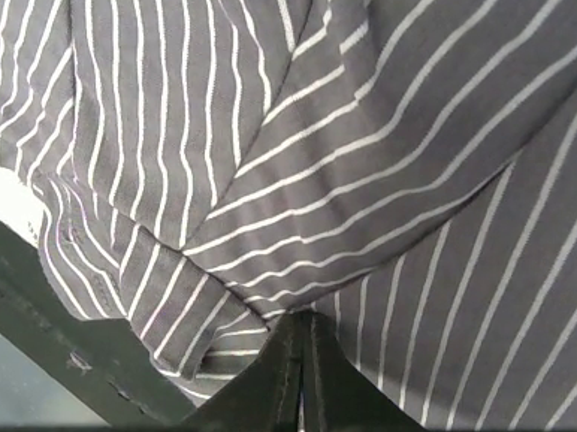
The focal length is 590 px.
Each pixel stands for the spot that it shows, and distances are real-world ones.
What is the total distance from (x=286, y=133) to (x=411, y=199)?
0.028 m

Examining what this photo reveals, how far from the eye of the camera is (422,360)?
0.459 ft

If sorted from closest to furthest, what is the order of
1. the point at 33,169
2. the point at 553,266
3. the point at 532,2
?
1. the point at 532,2
2. the point at 553,266
3. the point at 33,169

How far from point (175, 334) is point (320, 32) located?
0.311 feet

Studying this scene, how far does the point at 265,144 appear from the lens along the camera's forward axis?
0.403ft

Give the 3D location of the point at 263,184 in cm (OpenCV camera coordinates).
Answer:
(-0.5, -0.7, 12.8)

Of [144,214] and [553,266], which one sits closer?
[553,266]

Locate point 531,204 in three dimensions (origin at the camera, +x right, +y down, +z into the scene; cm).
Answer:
(4.2, -0.2, 10.1)

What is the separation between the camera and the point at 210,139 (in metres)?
0.131

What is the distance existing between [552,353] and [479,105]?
2.22 inches

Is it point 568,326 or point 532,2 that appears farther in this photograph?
point 568,326

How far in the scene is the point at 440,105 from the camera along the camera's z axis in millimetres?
98

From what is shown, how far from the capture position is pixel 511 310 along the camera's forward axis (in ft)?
0.380

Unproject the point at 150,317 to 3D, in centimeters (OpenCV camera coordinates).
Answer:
(-3.9, 2.9, 16.5)

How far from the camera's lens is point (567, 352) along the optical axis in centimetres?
11.5

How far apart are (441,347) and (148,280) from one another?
0.263ft

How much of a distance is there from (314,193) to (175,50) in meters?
0.041

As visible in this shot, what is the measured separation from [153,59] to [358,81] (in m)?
0.050

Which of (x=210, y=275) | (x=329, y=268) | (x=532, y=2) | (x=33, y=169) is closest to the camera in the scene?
(x=532, y=2)

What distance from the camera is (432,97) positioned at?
9.7 centimetres

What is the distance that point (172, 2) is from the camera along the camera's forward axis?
11.8cm

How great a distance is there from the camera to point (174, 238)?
0.152 meters

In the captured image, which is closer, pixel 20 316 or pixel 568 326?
pixel 568 326
